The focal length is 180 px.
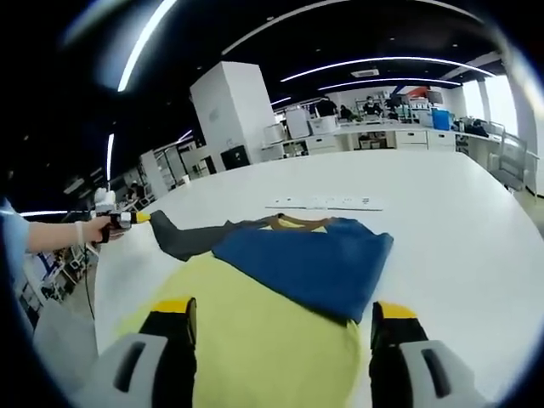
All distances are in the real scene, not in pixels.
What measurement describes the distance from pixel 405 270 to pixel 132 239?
0.942 m

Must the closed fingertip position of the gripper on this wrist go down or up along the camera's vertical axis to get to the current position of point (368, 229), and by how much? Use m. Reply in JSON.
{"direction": "up", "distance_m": 0.034}

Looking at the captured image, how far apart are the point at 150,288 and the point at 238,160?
2.570 metres

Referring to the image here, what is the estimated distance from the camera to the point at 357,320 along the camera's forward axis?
143 millimetres

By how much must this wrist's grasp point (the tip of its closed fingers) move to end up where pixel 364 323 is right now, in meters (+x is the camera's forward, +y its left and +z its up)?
(0.019, -0.075, -0.055)

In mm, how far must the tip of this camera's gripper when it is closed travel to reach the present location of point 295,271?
109

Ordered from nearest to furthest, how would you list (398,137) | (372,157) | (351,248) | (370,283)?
(370,283) < (351,248) < (372,157) < (398,137)

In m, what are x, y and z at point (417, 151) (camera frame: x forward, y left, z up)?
(0.575, -0.595, 0.283)

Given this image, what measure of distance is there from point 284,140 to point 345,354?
103.85 inches

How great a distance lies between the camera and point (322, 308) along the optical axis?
17.1 centimetres

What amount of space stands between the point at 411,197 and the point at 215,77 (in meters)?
3.214

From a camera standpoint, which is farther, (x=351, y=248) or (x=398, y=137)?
(x=398, y=137)

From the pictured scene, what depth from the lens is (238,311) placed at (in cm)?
20.0

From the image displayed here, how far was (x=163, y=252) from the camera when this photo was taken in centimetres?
40.4

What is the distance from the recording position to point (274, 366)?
12.8 centimetres

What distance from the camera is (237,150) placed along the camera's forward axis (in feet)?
8.378

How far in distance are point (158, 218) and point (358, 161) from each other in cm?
71.1

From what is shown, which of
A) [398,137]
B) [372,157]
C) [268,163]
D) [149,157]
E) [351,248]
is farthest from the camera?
[149,157]

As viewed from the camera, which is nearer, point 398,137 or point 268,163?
point 268,163

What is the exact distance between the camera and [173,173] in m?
4.780

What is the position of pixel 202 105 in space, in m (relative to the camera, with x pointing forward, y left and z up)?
(2.587, 1.425, 2.024)

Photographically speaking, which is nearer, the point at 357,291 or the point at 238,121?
the point at 357,291

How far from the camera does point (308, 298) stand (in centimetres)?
18.9

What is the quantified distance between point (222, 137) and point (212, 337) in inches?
121.52

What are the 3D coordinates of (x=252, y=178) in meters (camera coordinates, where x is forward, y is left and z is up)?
(0.798, 0.131, 0.172)

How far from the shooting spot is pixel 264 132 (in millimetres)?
2536

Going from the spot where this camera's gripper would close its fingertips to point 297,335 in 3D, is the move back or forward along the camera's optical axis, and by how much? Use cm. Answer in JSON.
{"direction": "forward", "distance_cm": 2.7}
